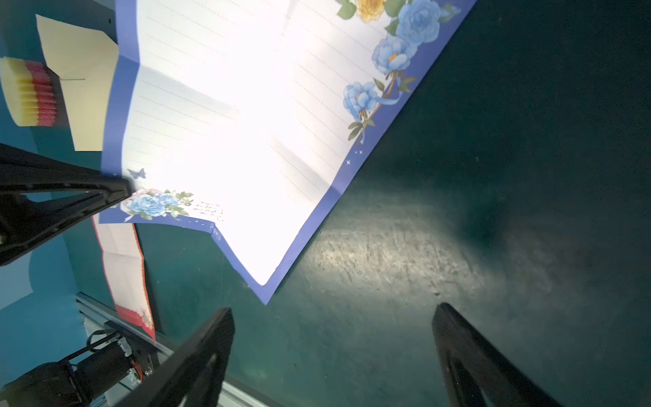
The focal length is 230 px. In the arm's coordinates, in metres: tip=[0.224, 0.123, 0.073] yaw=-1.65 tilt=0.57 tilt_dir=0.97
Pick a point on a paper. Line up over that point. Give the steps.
Paper: at (80, 51)
Going straight down, the gripper lands at: (375, 255)
Offset right in the image ≈ -0.395 m
Offset up in the image ≈ 0.176 m
Image right, in the arm's axes = (cos(yaw), sin(yaw)) = (cos(-1.65), sin(-1.65)) = (-0.079, -0.997)
Image up, in the arm's axes = (-sin(yaw), cos(yaw)) = (0.997, -0.079)
Move = offset right × image right + offset up × image up = -0.395 × (-0.079, -0.997) + 0.176 × (0.997, -0.079) = (0.207, 0.380) m
Target = tip + move = (0.224, 0.123) + (0.207, 0.380) = (0.431, 0.503) m
Length of the move = √(0.207² + 0.380²) = 0.433 m
Lined up before the move (within 0.02 m)? 0.433 ≥ 0.02, so no
